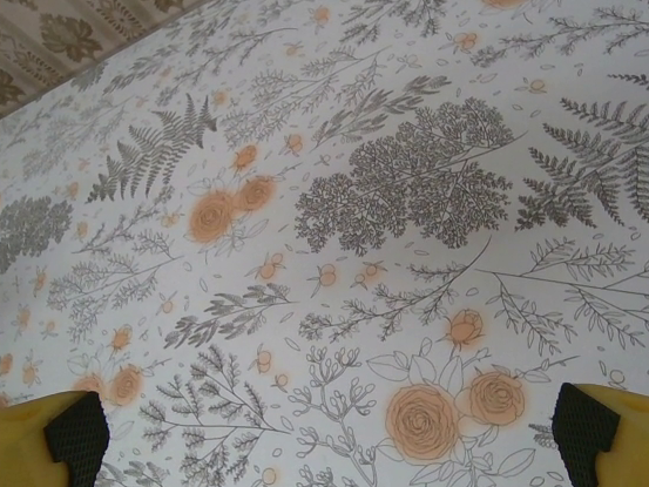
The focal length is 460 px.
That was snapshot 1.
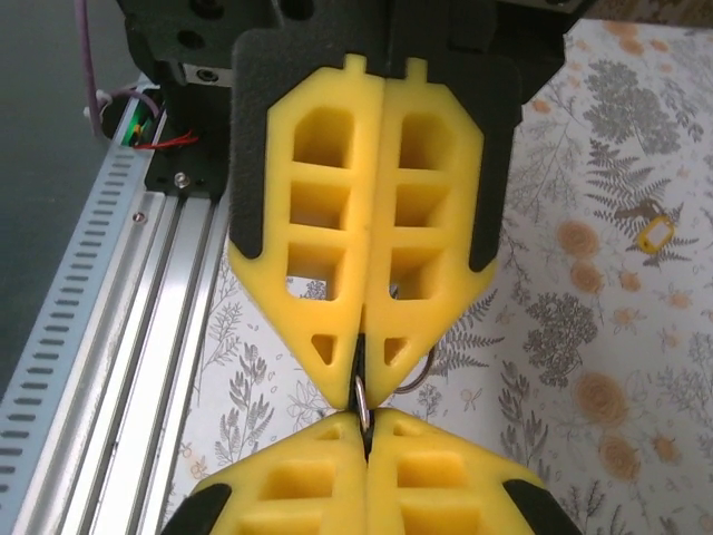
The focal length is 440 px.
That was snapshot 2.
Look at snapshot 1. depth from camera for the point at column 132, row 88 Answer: approximately 48.7 cm
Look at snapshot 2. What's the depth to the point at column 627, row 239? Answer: approximately 40.6 cm
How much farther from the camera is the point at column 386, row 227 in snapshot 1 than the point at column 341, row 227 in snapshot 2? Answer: 21.5 cm
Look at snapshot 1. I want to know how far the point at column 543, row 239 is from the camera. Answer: approximately 25.4 cm
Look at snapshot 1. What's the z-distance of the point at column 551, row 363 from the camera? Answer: approximately 23.2 cm
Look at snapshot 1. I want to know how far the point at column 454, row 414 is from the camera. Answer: approximately 24.2 cm
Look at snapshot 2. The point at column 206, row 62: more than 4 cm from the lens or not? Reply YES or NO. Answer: YES
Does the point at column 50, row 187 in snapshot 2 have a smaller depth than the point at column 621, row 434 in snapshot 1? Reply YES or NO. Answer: NO
